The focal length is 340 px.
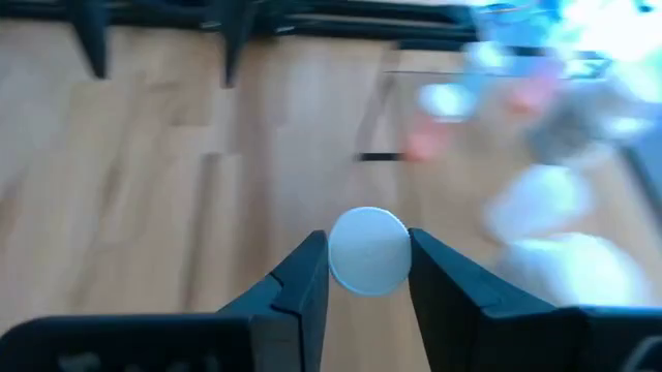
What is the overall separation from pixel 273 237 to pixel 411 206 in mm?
167

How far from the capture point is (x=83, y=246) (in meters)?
0.342

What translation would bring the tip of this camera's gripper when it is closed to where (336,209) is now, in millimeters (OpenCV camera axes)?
(-12, 9, 285)

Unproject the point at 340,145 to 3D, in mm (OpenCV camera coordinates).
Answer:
(4, -53, 435)

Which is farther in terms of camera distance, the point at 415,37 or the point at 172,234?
the point at 415,37

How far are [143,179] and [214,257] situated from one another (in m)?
0.129

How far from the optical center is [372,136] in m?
0.447

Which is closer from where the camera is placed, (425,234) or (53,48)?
(425,234)

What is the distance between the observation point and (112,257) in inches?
13.42

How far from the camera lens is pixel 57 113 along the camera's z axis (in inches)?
16.05

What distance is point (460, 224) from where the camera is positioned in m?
0.402

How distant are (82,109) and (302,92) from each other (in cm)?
27.9

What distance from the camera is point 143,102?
1.410 ft

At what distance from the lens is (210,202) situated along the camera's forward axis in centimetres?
38.0

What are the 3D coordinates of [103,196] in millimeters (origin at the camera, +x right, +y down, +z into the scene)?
(-259, 12, 368)

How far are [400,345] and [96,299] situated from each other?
11.91 inches

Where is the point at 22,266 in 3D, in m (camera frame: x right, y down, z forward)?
(-0.312, 0.079, 0.327)

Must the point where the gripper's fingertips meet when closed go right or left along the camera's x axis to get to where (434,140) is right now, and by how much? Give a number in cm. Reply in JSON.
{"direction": "right", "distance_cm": 6.3}

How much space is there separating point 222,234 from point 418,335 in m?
0.232

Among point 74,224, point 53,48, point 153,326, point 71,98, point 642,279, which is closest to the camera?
point 153,326

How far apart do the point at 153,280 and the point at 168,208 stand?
0.079 metres

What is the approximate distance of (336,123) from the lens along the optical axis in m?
0.450

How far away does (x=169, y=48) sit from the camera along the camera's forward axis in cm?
47.6

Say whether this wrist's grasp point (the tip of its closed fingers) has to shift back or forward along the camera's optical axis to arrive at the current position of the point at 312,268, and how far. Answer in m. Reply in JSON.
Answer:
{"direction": "back", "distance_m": 0.032}

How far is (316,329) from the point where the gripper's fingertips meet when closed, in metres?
0.039

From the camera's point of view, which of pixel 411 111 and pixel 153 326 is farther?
pixel 411 111

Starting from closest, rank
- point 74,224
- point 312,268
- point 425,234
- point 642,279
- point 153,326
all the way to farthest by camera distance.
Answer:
point 153,326, point 312,268, point 425,234, point 74,224, point 642,279
